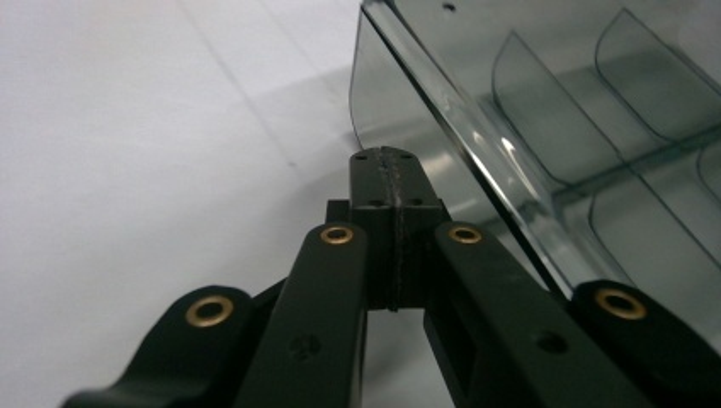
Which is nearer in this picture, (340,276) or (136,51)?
(340,276)

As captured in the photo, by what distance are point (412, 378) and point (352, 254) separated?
0.05 meters

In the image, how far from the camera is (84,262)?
9.6 cm

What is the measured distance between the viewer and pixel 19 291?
0.296 feet

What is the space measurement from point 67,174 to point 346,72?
9.7 cm

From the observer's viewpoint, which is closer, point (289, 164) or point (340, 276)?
point (340, 276)

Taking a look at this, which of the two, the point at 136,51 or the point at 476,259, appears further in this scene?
the point at 136,51

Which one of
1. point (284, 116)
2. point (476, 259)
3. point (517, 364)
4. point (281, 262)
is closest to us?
point (517, 364)

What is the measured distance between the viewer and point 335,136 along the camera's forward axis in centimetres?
12.8

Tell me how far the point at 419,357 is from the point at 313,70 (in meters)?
0.11

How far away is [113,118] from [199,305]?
89 millimetres

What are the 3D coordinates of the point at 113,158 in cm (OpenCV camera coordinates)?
(-7.4, -1.4, 11.1)

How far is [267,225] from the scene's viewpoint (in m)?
0.11

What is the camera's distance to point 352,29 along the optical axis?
6.09 inches

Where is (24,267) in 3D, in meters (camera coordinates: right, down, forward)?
(-0.085, 0.016, 0.093)

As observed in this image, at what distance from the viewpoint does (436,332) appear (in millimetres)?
78

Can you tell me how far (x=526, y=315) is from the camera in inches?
2.15

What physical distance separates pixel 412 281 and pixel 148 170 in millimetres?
85

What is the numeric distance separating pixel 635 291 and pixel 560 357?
0.03 m

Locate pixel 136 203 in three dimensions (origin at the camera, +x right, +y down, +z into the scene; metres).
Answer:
(-0.064, 0.000, 0.105)

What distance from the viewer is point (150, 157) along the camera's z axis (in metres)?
0.11

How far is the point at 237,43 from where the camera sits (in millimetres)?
141

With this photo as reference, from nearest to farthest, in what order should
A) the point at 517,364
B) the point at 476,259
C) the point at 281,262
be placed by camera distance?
the point at 517,364
the point at 476,259
the point at 281,262
